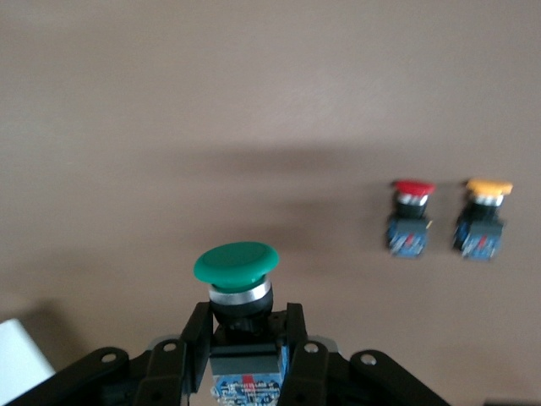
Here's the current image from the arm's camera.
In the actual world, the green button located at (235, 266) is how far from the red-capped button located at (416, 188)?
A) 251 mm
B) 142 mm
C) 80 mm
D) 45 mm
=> A
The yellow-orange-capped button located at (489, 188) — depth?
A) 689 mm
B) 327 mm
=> B
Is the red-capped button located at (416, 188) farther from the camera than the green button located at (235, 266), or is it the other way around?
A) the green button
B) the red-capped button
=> B
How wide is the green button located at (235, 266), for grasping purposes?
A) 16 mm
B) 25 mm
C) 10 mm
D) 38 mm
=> D
